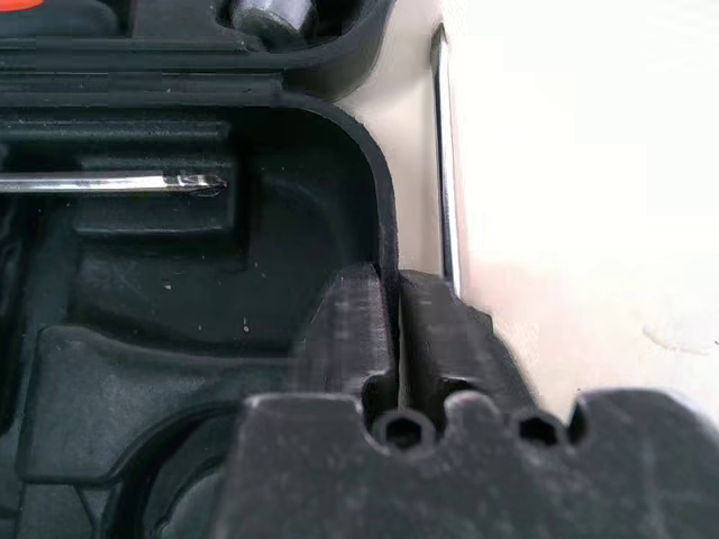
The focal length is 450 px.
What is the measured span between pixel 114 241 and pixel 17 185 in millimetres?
25

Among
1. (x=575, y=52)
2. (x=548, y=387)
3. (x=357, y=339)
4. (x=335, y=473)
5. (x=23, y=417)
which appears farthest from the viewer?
(x=575, y=52)

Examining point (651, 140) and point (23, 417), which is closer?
point (23, 417)

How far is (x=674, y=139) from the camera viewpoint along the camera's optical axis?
13.3 centimetres

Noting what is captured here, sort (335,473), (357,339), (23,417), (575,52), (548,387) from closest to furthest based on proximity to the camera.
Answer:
(335,473), (357,339), (23,417), (548,387), (575,52)

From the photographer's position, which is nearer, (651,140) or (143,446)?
(143,446)

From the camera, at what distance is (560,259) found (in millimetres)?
123

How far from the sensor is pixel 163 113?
0.340 feet

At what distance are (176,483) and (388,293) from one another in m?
0.060

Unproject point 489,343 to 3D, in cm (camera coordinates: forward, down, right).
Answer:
(6.5, 1.1, 1.9)

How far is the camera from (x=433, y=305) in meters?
0.074

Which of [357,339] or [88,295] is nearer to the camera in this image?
[357,339]

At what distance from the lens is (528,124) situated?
0.133 meters

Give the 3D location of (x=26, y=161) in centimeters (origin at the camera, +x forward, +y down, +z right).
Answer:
(10.5, -2.5, -7.9)

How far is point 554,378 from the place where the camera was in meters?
0.116

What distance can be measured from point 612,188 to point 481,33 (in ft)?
0.207

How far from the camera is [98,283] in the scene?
105 mm

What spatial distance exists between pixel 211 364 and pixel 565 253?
97 millimetres

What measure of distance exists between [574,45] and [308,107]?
0.314 feet

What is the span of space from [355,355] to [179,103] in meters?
0.077

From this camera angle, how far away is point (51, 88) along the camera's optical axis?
0.333 feet

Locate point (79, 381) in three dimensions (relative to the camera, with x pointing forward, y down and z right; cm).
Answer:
(9.3, 2.5, -5.9)

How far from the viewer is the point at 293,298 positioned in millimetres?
108
